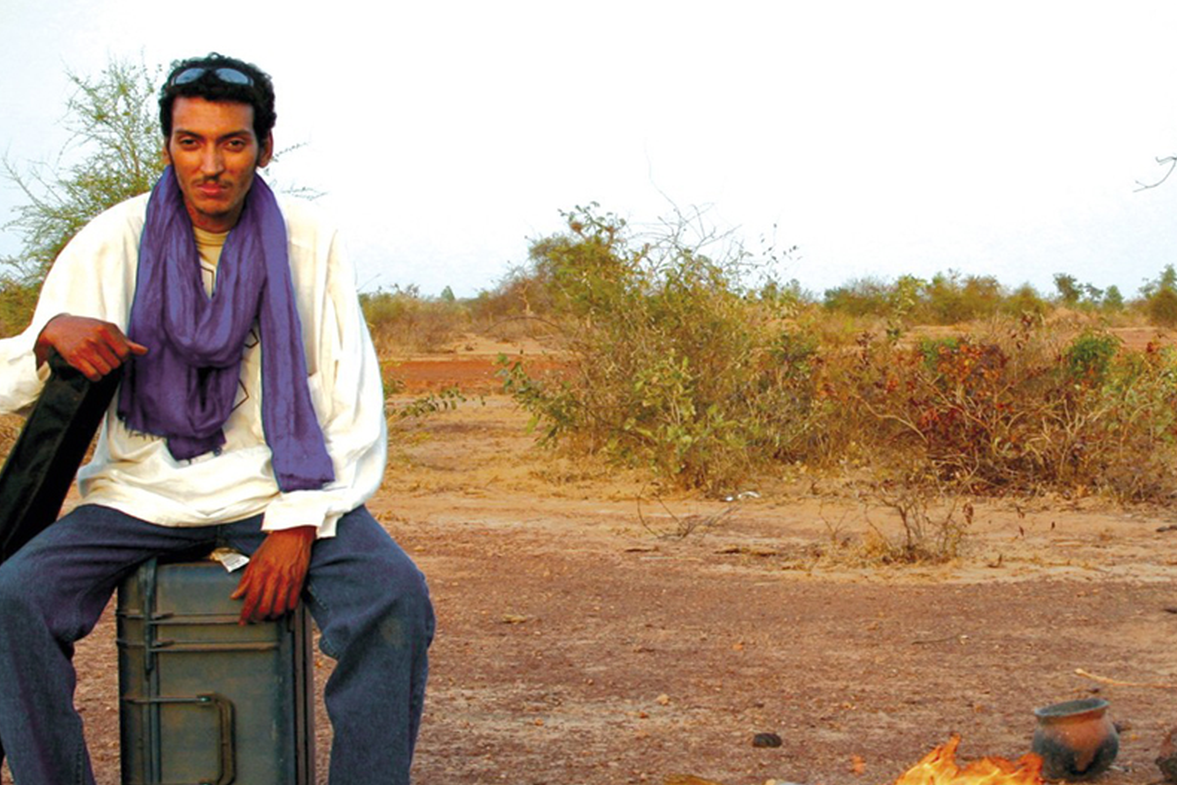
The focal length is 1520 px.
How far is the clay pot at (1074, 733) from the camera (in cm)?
428.1
